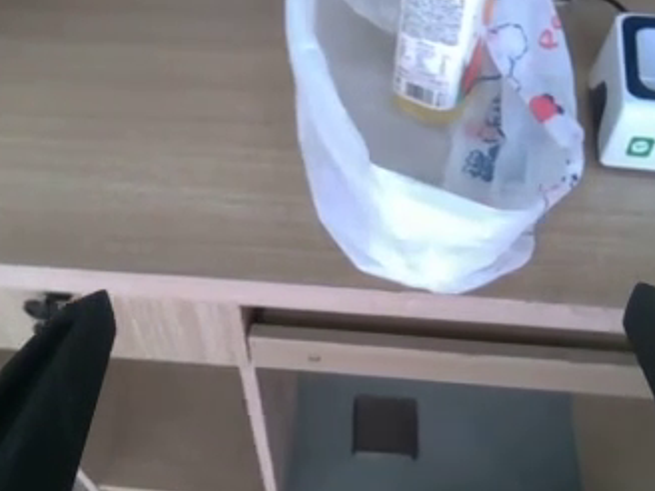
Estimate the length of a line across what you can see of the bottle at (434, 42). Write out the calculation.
Real size ≈ 6.5 cm
Opposite edges: (397, 38), (482, 48)
Size in the image = √((482 - 397)² + (48 - 38)²) = 86 px
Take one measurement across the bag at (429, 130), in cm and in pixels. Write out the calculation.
Real size ≈ 20.3 cm
Opposite edges: (298, 130), (582, 130)
Size in the image = 582 - 298 = 284 px
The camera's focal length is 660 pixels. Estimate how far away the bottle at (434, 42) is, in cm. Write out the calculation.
Distance = focal length × real size / size in the image = 660 × 6.5 / 86 = 49.9 cm
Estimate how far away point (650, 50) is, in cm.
50.3
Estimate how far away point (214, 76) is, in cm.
58.6
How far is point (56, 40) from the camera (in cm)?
61.4
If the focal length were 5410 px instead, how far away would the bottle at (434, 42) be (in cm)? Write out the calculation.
Distance = focal length × real size / size in the image = 5410 × 6.5 / 86 = 408.9 cm
